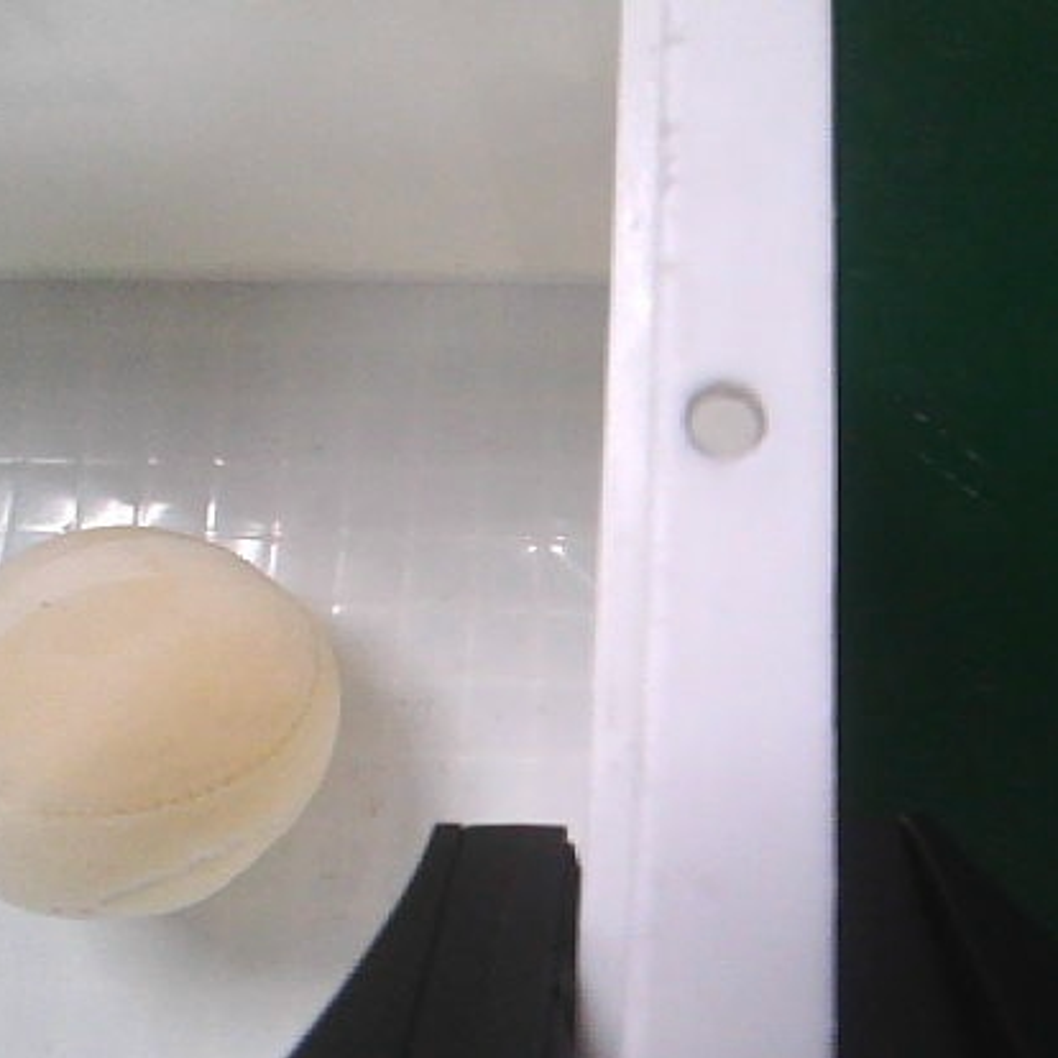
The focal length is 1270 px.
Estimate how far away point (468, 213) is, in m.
0.309
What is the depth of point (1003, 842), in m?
0.328
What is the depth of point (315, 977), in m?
0.299
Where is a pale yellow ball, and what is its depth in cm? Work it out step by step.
Position in the image: (131, 724)
Edges: (130, 527), (130, 916)
Size in the image = 916 - 527 = 389 px
Real size ≈ 8.2 cm
Distance from the camera = focal length * real size / size in the image = 1270 * 8.2 / 389 = 26.8 cm
